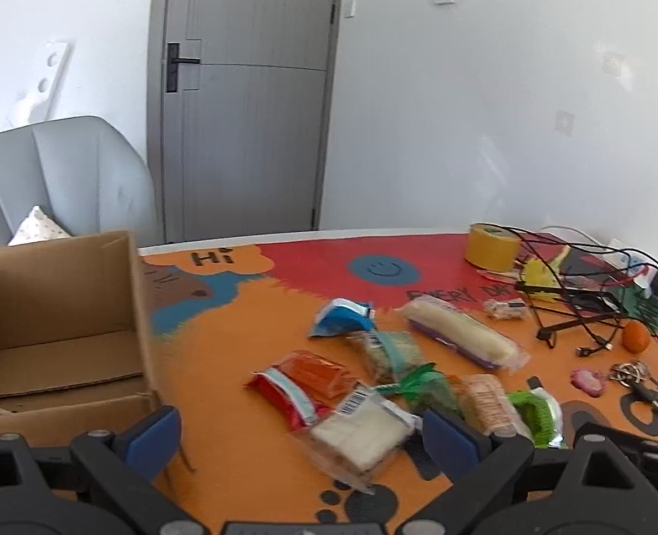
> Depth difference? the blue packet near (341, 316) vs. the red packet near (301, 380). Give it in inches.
2.8
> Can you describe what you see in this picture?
A colourful painted table holds an open cardboard box, a scatter of packaged snacks and a tangle of black cables, with a grey chair and a grey door behind it and parts of my gripper in the foreground.
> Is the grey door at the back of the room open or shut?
Shut
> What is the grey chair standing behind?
The cardboard box
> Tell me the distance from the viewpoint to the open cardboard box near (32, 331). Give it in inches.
11.6
